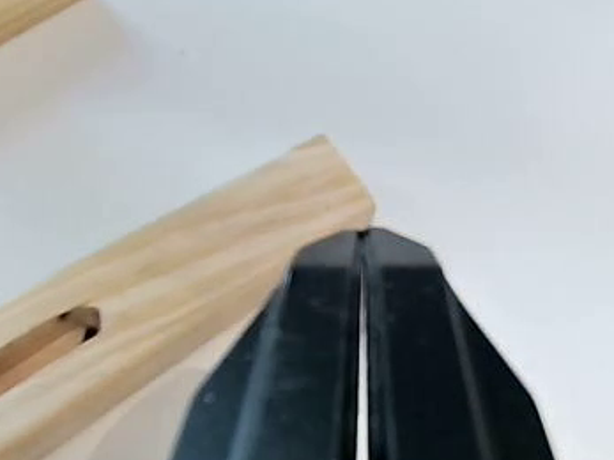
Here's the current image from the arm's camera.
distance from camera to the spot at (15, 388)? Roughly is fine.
0.13 meters

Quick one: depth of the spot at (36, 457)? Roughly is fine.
0.13 meters

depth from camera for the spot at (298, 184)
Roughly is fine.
0.17 meters

